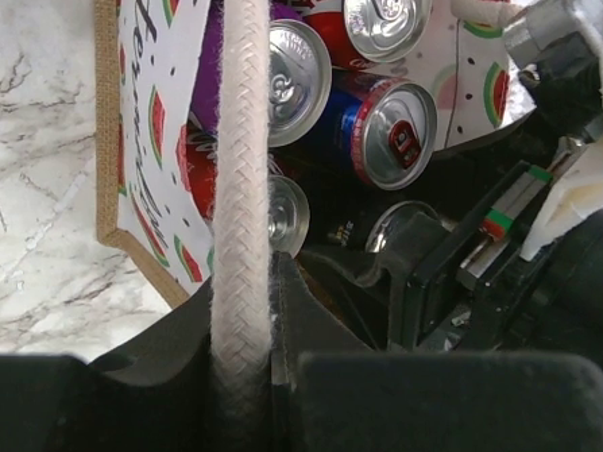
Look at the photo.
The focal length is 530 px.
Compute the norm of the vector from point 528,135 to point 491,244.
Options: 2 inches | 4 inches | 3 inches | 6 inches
3 inches
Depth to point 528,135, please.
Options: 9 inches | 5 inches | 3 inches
9 inches
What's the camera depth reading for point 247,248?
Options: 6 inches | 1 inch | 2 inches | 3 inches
3 inches
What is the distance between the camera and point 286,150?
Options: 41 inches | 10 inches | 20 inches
10 inches
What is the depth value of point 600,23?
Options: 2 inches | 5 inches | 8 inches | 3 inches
5 inches
